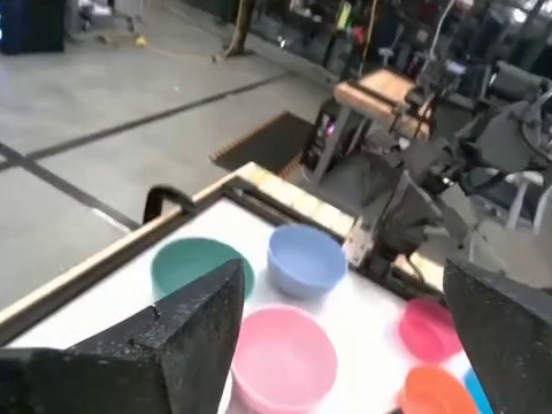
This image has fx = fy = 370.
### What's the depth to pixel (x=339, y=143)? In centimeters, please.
232 cm.

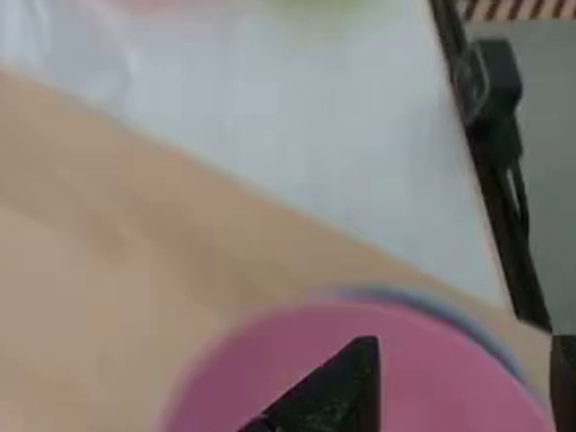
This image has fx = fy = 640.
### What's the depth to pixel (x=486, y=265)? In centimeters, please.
41 cm.

